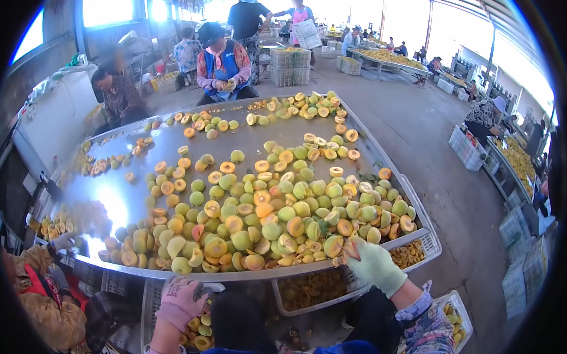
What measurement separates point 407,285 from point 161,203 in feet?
2.715

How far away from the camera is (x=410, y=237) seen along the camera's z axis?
500mm

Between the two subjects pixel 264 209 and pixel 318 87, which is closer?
pixel 264 209

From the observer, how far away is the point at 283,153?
788mm

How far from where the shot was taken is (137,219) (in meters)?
0.543

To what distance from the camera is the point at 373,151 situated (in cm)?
84.4

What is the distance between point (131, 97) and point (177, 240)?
58.75 inches

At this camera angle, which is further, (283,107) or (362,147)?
(283,107)

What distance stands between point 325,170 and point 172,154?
74.9 cm

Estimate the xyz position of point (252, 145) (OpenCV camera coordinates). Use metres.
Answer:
(-0.151, -0.150, 0.886)

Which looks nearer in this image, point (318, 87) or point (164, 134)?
point (164, 134)

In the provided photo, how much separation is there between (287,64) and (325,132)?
180.9cm

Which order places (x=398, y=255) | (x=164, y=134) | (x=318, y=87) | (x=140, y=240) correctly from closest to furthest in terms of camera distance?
(x=140, y=240) → (x=398, y=255) → (x=164, y=134) → (x=318, y=87)

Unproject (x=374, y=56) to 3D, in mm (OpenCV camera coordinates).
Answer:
(2012, -2591, 3094)

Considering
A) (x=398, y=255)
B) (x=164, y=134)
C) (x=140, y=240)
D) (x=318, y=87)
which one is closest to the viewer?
(x=140, y=240)

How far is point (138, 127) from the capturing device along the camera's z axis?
41.62 inches

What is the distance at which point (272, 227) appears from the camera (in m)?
0.500

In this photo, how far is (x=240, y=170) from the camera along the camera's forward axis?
768 mm

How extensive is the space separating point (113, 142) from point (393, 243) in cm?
181.0

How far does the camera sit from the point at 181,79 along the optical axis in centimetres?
262.1

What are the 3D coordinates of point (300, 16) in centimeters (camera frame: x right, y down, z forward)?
(35.6, -298.1, 251.3)

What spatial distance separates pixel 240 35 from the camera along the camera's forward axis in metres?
1.980

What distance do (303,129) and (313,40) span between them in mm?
2682
